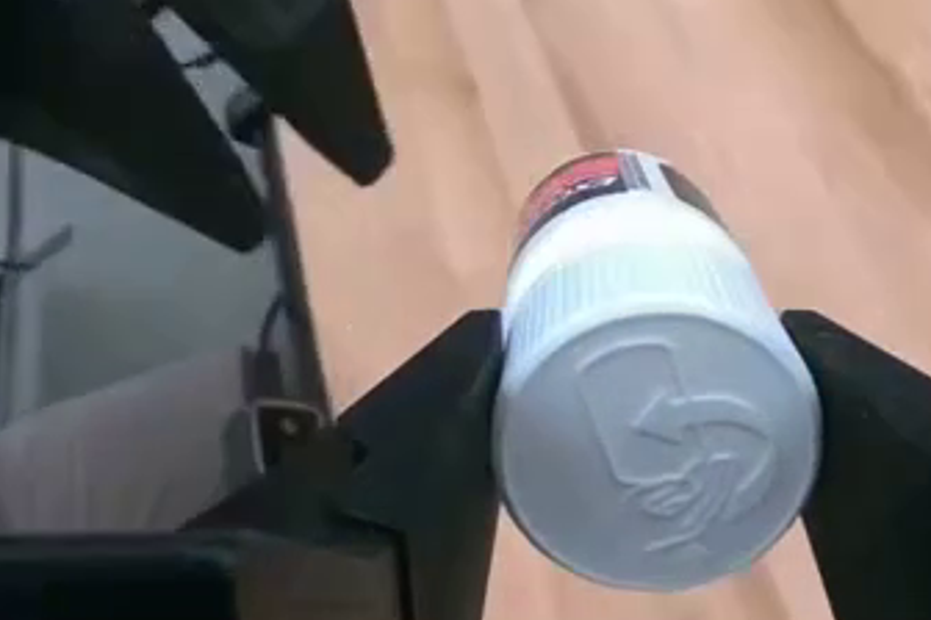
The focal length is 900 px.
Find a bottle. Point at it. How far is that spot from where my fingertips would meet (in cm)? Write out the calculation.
Where the fingertips would meet: at (653, 344), depth ~ 10.9 cm
Bottle: at (658, 408), depth ~ 8.5 cm
Forward = object depth - fingertip depth = 8.5 - 10.9 = -2.4 cm
Right of the fingertips ~ -0.2 cm
Down from the fingertips ~ 0.2 cm
Total distance = sqrt(forward**2 + right**2 + down**2) = sqrt((-2.4)**2 + (-0.2)**2 + 0.2**2) = 2.4 cm
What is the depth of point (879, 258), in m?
0.353
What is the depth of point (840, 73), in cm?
38.7
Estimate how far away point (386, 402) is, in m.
0.079
